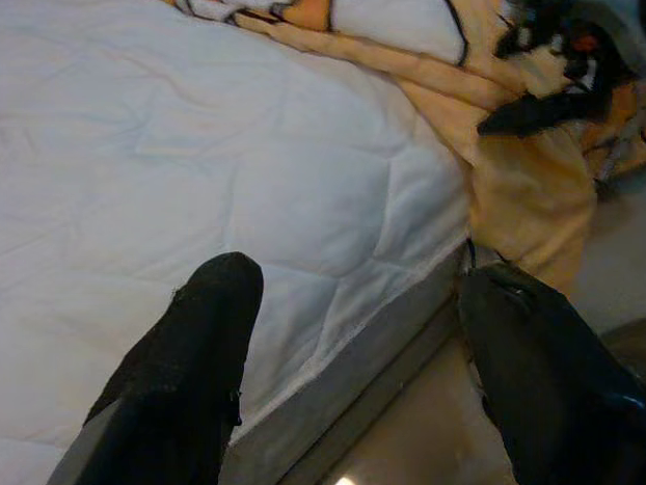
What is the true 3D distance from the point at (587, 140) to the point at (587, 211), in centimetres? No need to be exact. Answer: roughly 9 cm
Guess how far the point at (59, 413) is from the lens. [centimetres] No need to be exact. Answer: roughly 25 cm
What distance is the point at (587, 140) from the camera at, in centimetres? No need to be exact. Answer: roughly 42 cm
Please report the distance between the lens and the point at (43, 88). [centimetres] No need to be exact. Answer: roughly 40 cm
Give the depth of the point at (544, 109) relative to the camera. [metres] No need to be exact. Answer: roughly 0.28 m
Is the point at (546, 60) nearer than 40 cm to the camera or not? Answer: yes
